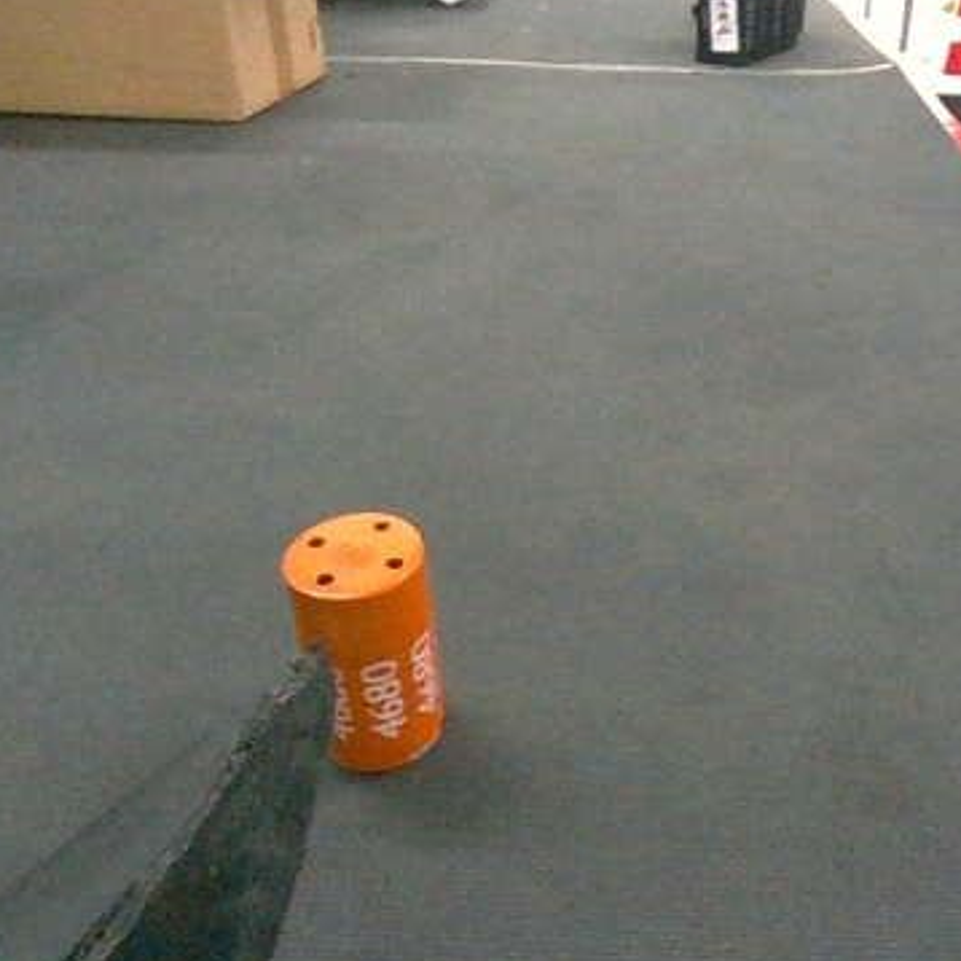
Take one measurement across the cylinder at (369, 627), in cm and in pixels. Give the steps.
Physical span ≈ 8.8 cm
Edge pixels: (343, 515), (402, 763)
Span in the image = √((402 − 343)² + (763 − 515)²) = 255 px
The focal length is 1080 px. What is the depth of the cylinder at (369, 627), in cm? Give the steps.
Depth = focal length × physical span ÷ span in the image = 1080 × 8.8 ÷ 255 = 37.3 cm
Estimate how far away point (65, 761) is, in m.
0.373
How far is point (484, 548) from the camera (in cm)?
48.6
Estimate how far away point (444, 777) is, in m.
0.372
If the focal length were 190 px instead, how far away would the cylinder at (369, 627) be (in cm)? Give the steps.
Depth = focal length × physical span ÷ span in the image = 190 × 8.8 ÷ 255 = 6.6 cm
